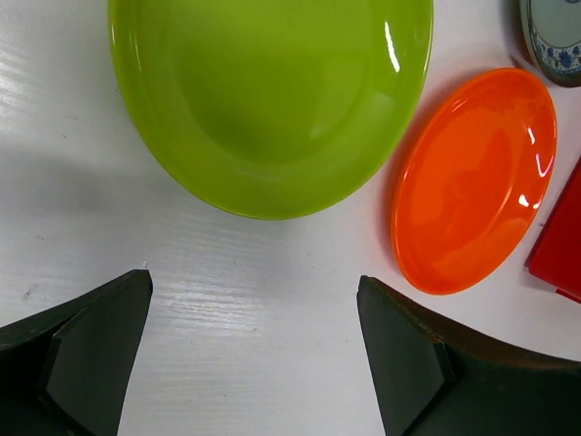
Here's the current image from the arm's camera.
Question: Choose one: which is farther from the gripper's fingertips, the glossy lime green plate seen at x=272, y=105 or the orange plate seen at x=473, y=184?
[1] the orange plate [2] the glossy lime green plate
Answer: 1

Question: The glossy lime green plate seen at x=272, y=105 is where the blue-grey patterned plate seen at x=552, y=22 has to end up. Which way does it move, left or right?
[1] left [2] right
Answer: 1

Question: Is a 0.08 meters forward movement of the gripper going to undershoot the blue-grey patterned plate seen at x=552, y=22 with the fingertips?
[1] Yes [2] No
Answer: 1

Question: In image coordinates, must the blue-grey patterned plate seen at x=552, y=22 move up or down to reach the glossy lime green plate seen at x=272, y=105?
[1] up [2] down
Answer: 2

